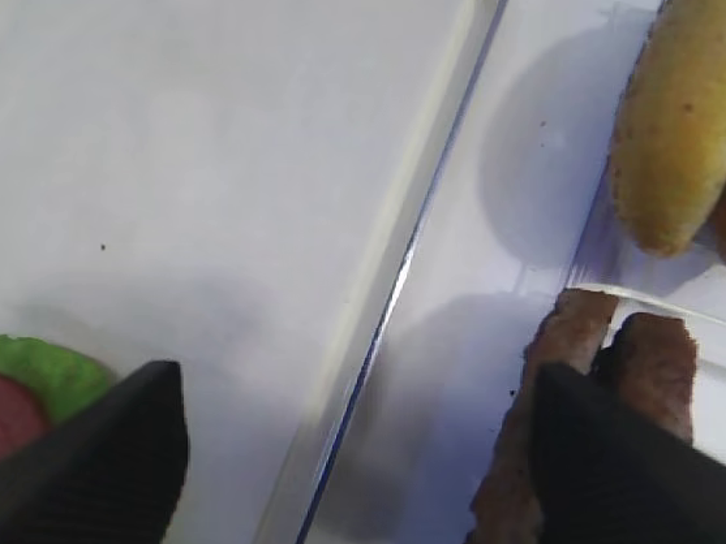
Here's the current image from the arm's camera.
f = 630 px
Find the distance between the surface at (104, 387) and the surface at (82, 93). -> 5.2 in
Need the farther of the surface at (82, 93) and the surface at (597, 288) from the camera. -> The surface at (82, 93)
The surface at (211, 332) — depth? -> 9.7 in
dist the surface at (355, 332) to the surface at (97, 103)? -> 6.0 in
